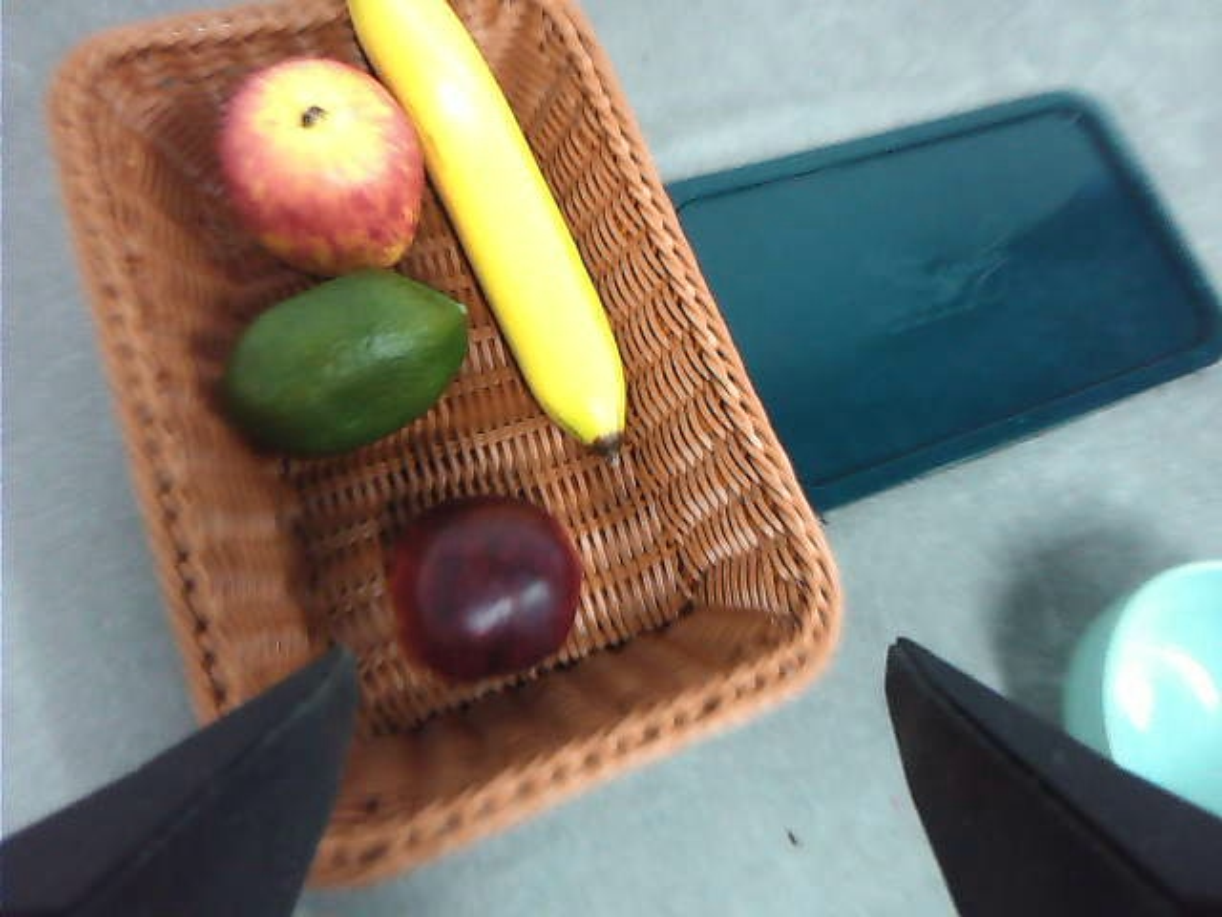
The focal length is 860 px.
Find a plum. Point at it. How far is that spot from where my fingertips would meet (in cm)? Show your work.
Where the fingertips would meet: at (632, 668), depth ≈ 12.3 cm
Plum: at (485, 587), depth ≈ 26.1 cm
Ahead = object depth - fingertip depth = 26.1 - 12.3 = 13.8 cm
Right of the fingertips ≈ -4.3 cm
Down from the fingertips ≈ 0.9 cm
Total distance = √(ahead² + right² + down²) = √(13.8² + (-4.3)² + 0.9²) = 14.5 cm
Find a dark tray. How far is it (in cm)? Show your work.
Position in the image: (934, 287)
Edge pixels: (901, 129), (1016, 437)
Apparent size = √((1016 - 901)² + (437 - 129)²) = 329 px
Actual size ≈ 16.5 cm
Depth = focal length × actual size / apparent size = 860 × 16.5 / 329 = 43.1 cm
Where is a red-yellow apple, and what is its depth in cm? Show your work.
Position in the image: (317, 161)
Edge pixels: (306, 58), (336, 272)
Apparent size = √((336 - 306)² + (272 - 58)²) = 216 px
Actual size ≈ 7.1 cm
Depth = focal length × actual size / apparent size = 860 × 7.1 / 216 = 28.3 cm
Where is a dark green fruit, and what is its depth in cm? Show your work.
Position in the image: (344, 360)
Edge pixels: (232, 414), (464, 310)
Apparent size = √((464 - 232)² + (414 - 310)²) = 254 px
Actual size ≈ 8.4 cm
Depth = focal length × actual size / apparent size = 860 × 8.4 / 254 = 28.4 cm
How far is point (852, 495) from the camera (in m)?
0.365
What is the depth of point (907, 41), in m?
0.459
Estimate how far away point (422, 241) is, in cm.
35.2
